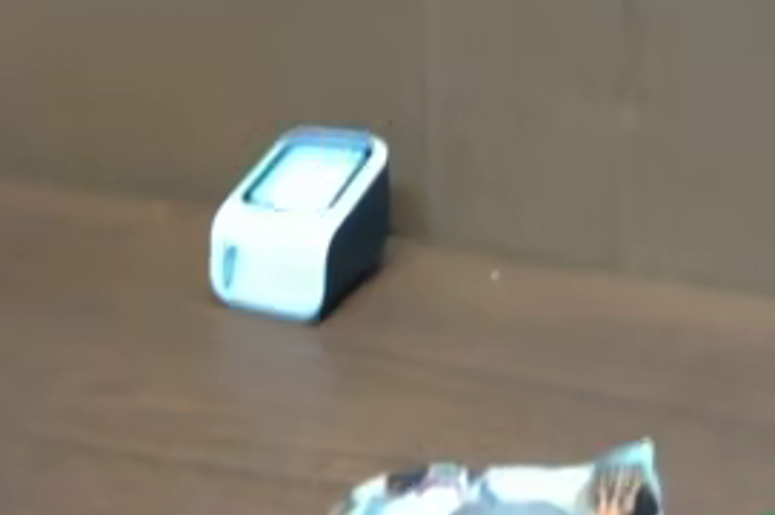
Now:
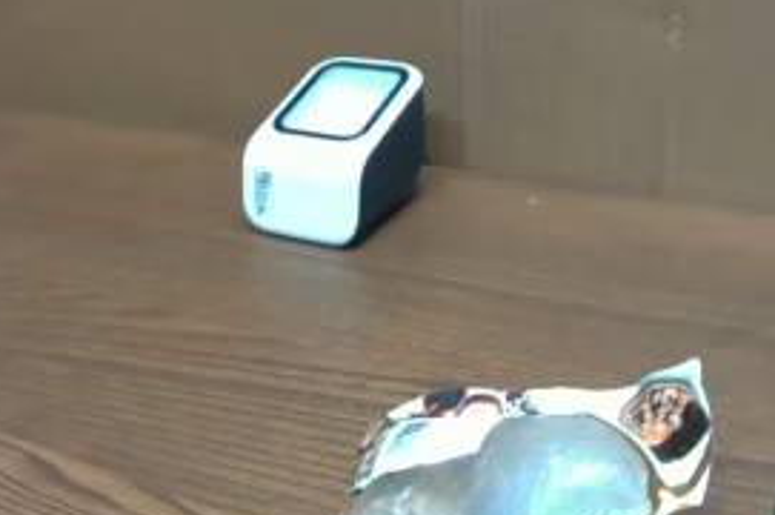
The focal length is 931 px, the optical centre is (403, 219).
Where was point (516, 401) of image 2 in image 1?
[475, 483]
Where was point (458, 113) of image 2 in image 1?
[423, 183]
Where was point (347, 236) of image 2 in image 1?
[313, 310]
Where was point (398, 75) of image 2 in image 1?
[364, 149]
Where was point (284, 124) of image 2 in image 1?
[252, 197]
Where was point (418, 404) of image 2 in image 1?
[381, 485]
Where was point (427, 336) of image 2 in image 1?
[390, 413]
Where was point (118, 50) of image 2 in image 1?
[86, 118]
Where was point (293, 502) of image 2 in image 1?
out of view
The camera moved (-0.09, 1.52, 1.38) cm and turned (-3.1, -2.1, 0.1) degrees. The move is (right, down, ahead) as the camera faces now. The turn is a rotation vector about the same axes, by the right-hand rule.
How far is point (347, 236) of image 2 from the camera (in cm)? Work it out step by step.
Match in image 1: (313, 310)
Lens distortion: small
Without the rotation = (313, 310) rotated by (3.1, 2.1, -0.1) degrees = (348, 259)
Disparity in y = 259 - 236 = 23 px
Pixels from centre = 259 - 219 = 40 px
Depth = (focal length * move down - pixels from centre * move ahead) / disparity = (931 * 1.52 - 40 * 1.38) / 23 = (1415.12 - 55.2) / 23 = 1359.92 / 23 = 59.1 cm
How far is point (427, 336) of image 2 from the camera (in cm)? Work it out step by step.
Match in image 1: (390, 413)
Lens distortion: small
Without the rotation = (390, 413) rotated by (3.1, 2.1, -0.1) degrees = (424, 361)
Disparity in y = 361 - 336 = 25 px
Pixels from centre = 361 - 219 = 142 px
Depth = (focal length * move down - pixels from centre * move ahead) / disparity = (931 * 1.52 - 142 * 1.38) / 25 = (1415.12 - 195.96) / 25 = 1219.16 / 25 = 48.8 cm
